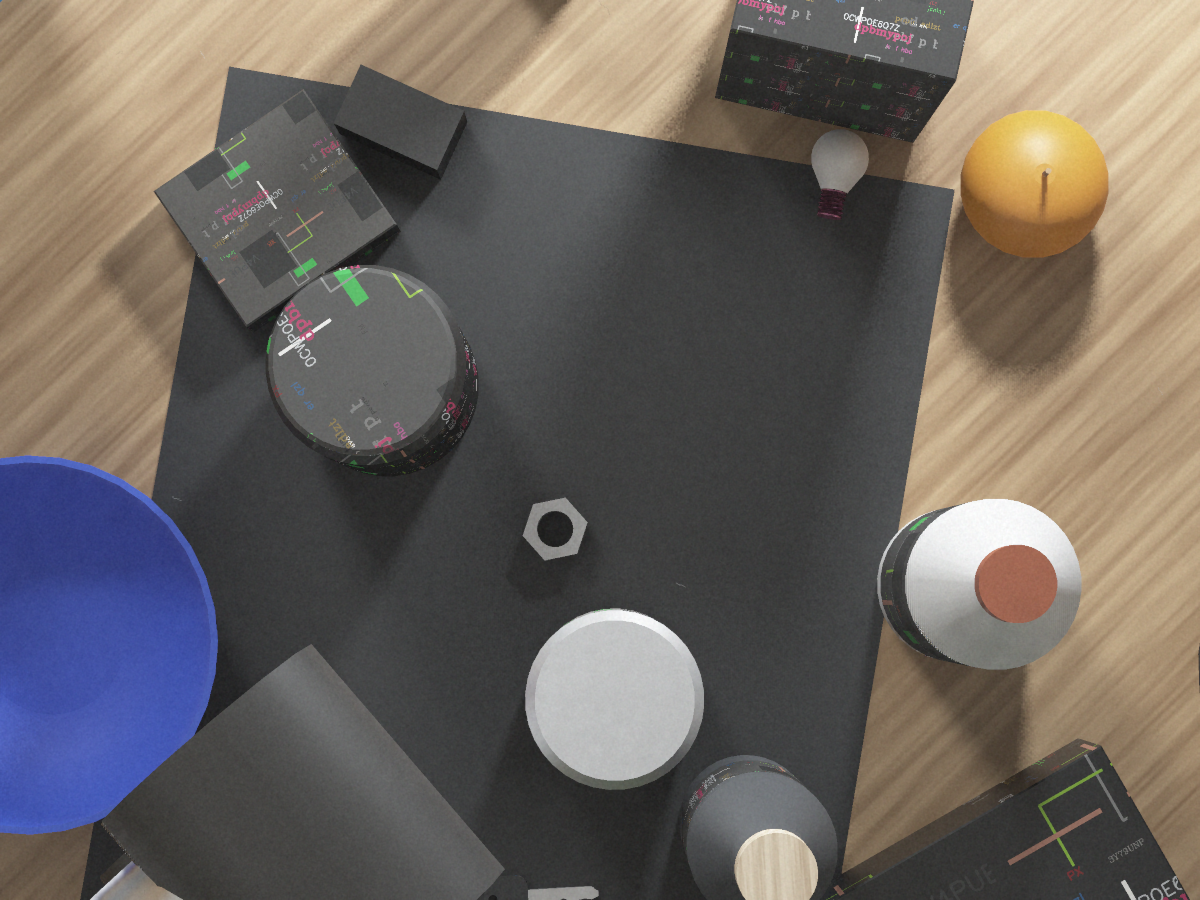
the bulb seen at column 838, row 168 camera distance ... 1.3 m
measured depth of the block seen at column 400, row 121 ... 1.3 m
the spot at pixel column 533, row 588 z-depth ... 1.3 m
the can seen at column 614, row 699 camera distance ... 1.2 m
the bottle seen at column 980, row 584 depth ... 1.1 m
